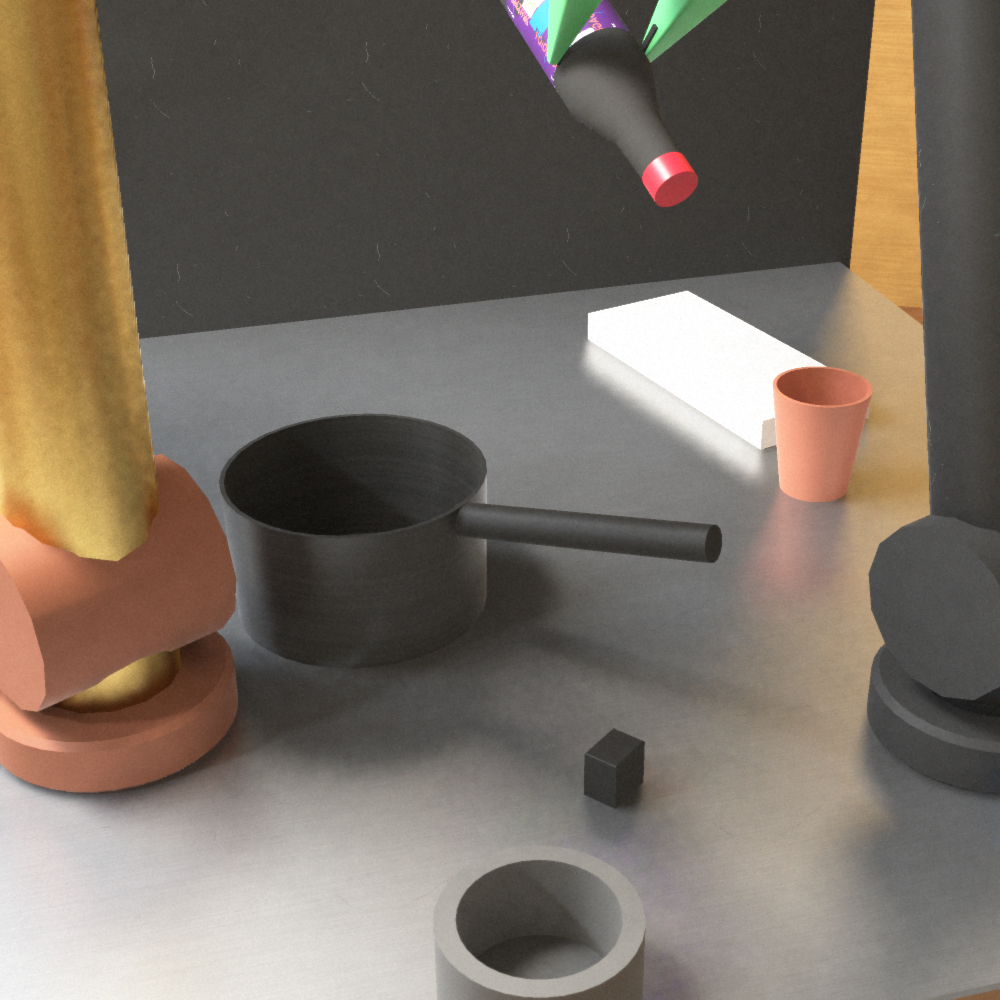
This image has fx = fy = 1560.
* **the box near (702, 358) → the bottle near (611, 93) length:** 372 mm
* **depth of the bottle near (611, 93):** 979 mm
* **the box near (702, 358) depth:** 1311 mm
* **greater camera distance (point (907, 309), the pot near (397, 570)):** point (907, 309)
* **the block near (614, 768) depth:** 833 mm
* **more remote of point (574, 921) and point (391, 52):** point (391, 52)
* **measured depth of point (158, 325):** 1436 mm
